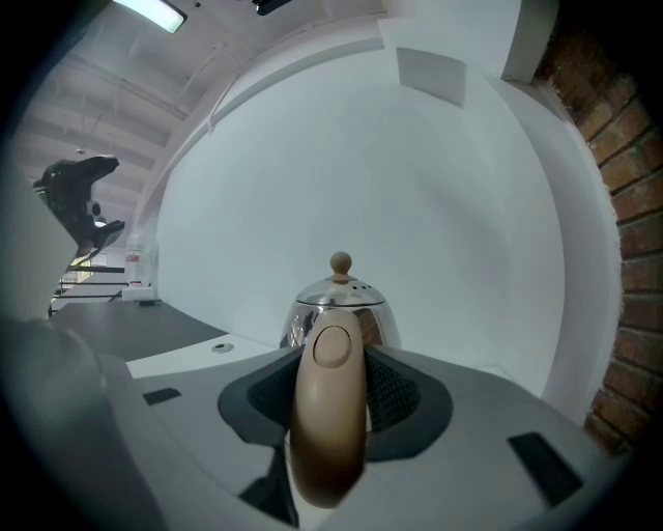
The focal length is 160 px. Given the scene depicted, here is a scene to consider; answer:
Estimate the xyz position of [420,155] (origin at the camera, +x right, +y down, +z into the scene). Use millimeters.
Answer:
(220, -277, 313)

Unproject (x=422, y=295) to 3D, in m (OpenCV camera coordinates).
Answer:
(0.189, 0.062, 0.300)

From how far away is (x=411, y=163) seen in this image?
1.052ft

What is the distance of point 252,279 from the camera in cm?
46.9

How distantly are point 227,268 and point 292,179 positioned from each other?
393mm

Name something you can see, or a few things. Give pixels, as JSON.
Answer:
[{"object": "handle", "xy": [328, 416]}]

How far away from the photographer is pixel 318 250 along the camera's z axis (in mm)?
394

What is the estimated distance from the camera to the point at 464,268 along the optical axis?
0.269 metres

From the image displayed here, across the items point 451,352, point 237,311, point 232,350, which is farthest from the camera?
point 237,311

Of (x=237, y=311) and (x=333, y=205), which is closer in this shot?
(x=333, y=205)

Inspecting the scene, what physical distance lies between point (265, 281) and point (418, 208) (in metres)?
0.451

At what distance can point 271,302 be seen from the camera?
0.434 meters

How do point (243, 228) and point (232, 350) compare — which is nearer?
point (232, 350)

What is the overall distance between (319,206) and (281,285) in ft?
0.795

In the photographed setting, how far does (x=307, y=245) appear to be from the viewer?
1.336 feet

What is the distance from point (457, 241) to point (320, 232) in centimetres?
32.0

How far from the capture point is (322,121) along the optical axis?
1.404 feet

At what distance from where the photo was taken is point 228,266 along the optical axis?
51.9 cm
